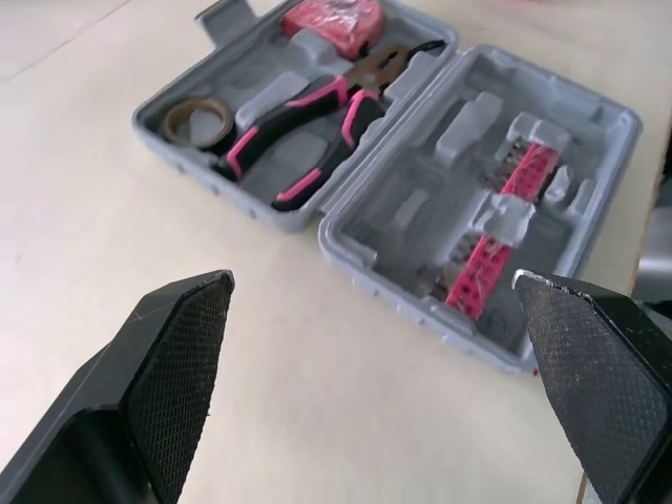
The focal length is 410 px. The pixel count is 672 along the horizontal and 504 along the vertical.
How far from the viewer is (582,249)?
21.0 cm

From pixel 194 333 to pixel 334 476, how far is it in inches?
5.00

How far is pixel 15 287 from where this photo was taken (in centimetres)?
20.3

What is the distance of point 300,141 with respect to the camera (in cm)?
24.7

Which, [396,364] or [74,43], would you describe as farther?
[74,43]

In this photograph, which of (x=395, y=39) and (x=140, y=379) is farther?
(x=395, y=39)

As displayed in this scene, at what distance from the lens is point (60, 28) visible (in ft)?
0.983

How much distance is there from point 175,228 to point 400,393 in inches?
5.66

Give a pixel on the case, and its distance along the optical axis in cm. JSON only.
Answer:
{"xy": [404, 201], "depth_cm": 22.8}

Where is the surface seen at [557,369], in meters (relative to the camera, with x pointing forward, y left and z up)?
(0.085, -0.045, -0.024)

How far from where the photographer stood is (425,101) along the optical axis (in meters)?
0.253

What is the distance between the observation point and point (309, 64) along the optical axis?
0.908ft

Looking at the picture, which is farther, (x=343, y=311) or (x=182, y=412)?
(x=343, y=311)

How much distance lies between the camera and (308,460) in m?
0.176

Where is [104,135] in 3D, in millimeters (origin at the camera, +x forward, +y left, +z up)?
(251, 143, 71)

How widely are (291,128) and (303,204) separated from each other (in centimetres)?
5.9

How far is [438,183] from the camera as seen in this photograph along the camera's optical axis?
9.39 inches
